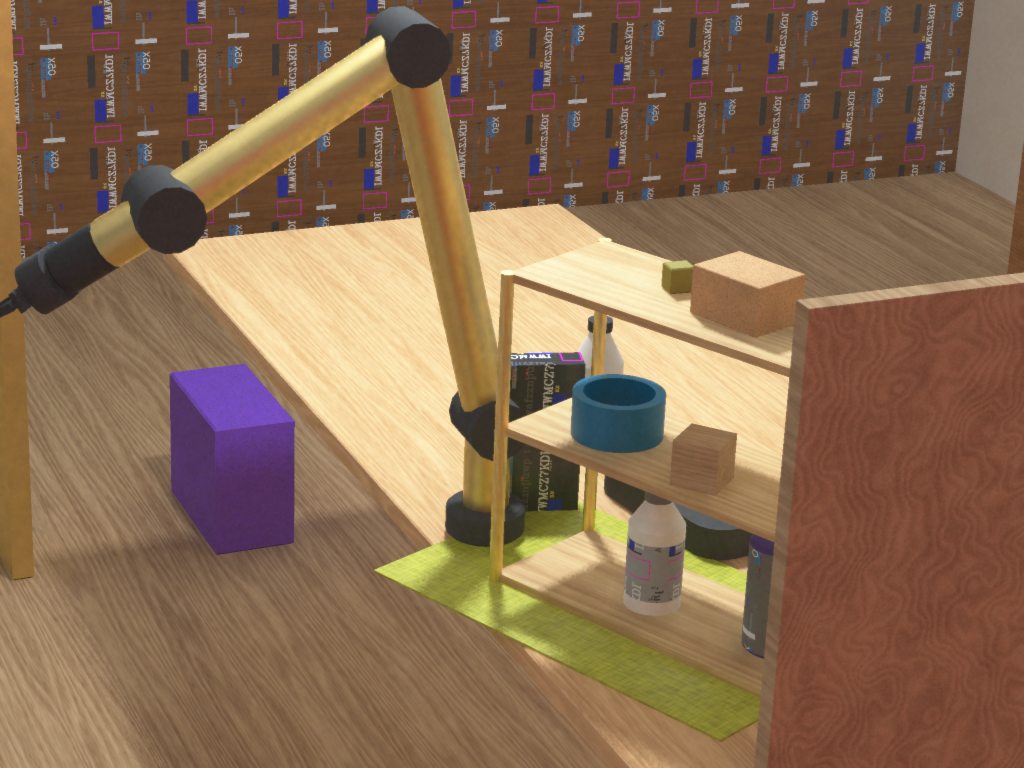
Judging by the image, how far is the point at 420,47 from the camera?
2.402 metres

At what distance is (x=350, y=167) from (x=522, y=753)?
2431mm

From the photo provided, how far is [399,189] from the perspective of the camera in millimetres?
5755

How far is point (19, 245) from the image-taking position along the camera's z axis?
376.7cm

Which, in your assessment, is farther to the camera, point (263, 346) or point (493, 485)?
point (263, 346)

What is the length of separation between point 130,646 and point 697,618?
5.025 feet

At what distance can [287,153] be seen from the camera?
2.355 metres

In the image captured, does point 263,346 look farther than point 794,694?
Yes

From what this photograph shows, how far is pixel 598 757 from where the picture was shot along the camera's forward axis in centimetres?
353.2

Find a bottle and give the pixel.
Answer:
(654, 558)

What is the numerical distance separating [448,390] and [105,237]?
2.748 feet

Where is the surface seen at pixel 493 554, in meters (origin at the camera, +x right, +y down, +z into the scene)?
(-0.020, 0.182, 2.557)

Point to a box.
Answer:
(746, 293)

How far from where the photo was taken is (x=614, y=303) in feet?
7.776

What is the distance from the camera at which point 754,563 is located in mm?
2386

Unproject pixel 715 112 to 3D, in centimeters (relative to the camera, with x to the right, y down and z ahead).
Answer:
(51.2, -68.3, 601.6)

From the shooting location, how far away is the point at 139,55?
5.383m

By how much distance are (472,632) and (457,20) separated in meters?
2.180

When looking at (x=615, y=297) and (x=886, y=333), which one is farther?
(x=615, y=297)
